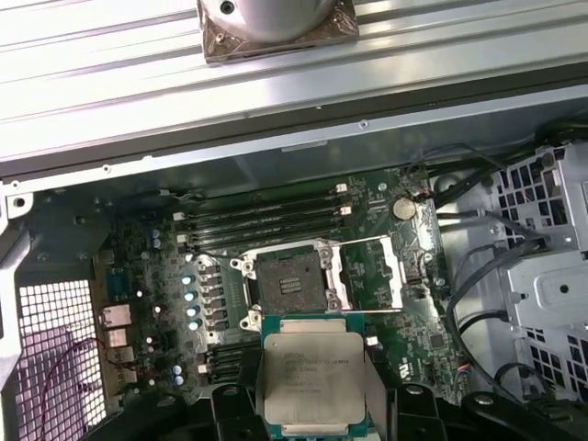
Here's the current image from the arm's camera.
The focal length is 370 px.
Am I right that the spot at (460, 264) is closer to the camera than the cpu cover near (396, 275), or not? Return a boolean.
false

